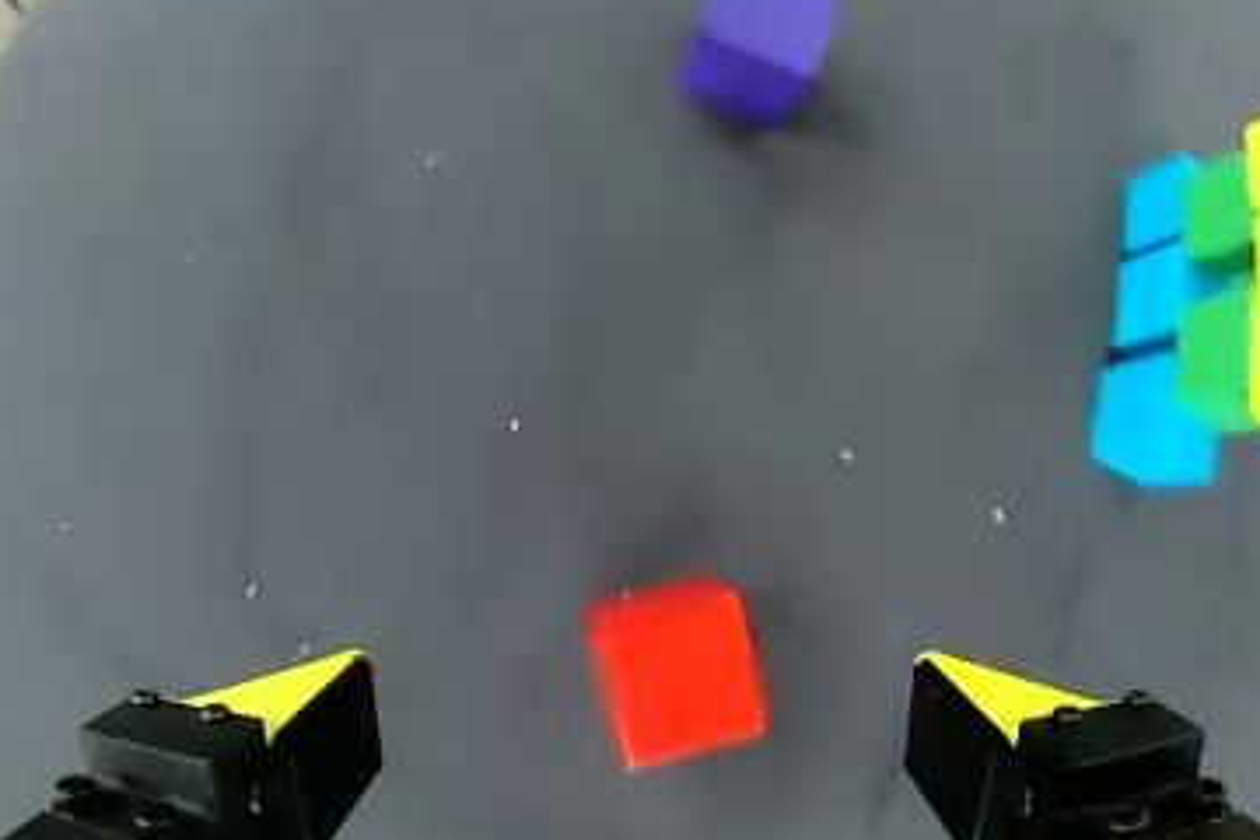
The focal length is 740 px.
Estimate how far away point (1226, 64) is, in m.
0.243
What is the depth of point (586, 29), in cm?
18.3
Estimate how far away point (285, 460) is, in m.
0.156
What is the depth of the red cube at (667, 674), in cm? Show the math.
Real size ≈ 3.1 cm
Opposite edges: (600, 688), (758, 656)
Size in pixels = sqrt((758 - 600)^2 + (688 - 656)^2) = 161 px
Depth = focal length * real size / size in pixels = 740 * 3.1 / 161 = 14.2 cm
